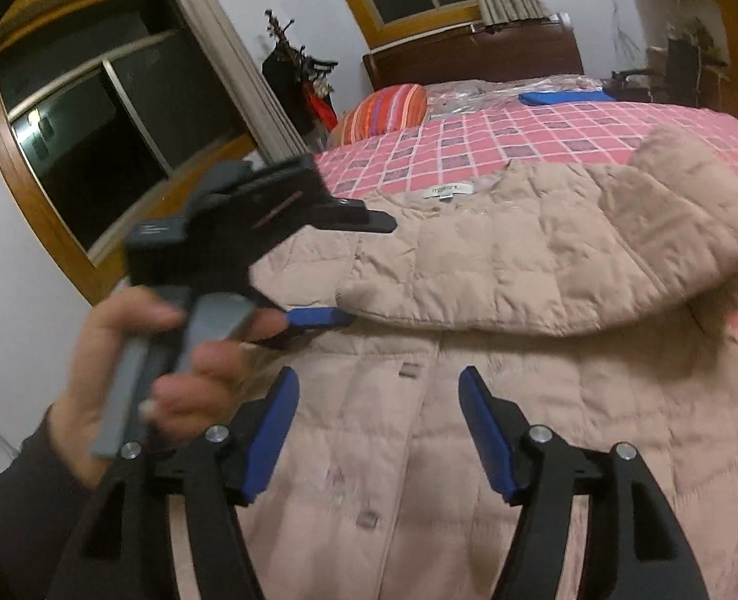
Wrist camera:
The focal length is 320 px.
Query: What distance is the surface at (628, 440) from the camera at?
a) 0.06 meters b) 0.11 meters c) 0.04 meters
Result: b
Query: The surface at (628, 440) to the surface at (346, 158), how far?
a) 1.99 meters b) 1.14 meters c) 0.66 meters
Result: c
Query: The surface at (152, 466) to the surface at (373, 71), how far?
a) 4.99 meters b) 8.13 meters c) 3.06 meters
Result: c
